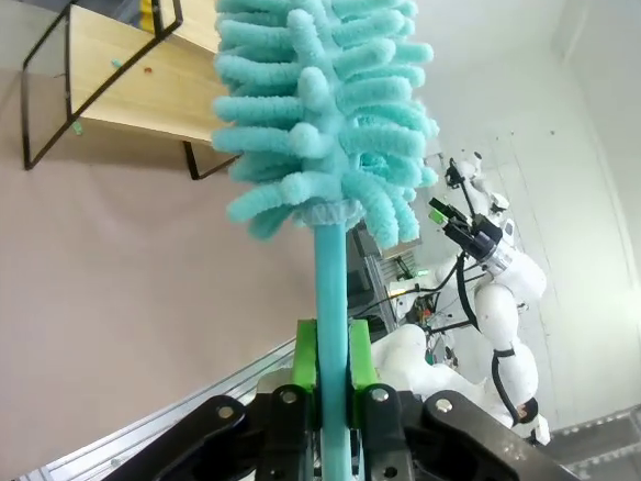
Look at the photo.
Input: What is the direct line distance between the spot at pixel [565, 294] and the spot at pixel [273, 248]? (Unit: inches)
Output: 125.9 inches.
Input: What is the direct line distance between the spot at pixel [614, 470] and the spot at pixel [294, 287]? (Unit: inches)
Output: 132.9 inches.
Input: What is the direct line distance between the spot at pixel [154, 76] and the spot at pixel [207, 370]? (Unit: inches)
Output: 21.2 inches.
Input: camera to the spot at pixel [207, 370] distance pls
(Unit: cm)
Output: 71.5 centimeters.
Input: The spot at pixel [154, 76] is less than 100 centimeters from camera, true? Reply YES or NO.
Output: YES.
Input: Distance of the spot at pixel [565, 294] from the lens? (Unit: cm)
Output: 314.7 centimeters.
